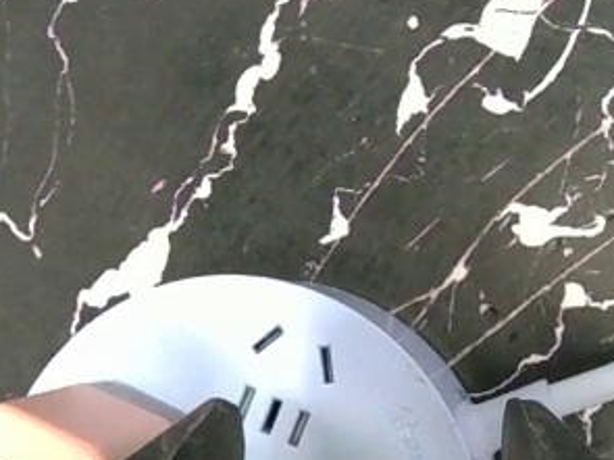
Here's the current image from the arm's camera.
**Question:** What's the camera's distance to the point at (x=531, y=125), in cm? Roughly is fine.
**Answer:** 20 cm

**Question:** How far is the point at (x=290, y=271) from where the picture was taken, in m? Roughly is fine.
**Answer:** 0.22 m

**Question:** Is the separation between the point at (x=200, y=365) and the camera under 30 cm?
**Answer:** yes

